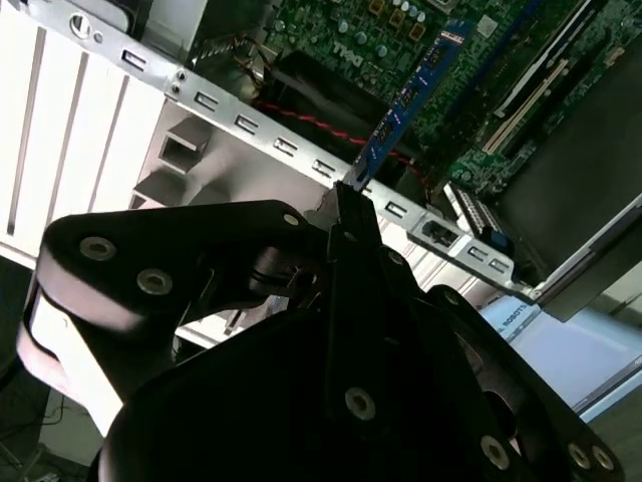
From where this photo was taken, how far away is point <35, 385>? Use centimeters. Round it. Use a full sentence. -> Point <35, 385> lies at roughly 185 centimeters from the camera.
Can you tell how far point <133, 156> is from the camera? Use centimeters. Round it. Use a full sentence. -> In camera coordinates, point <133, 156> has a depth of 39 centimeters.
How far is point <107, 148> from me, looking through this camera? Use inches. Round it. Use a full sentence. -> Point <107, 148> lies at roughly 15 inches from the camera.
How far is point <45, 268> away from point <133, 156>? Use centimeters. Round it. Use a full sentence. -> The estimated distance from point <133, 156> to point <45, 268> is 36 centimeters.
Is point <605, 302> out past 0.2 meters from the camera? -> yes
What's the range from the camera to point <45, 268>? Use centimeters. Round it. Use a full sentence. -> The depth of point <45, 268> is 7 centimeters.
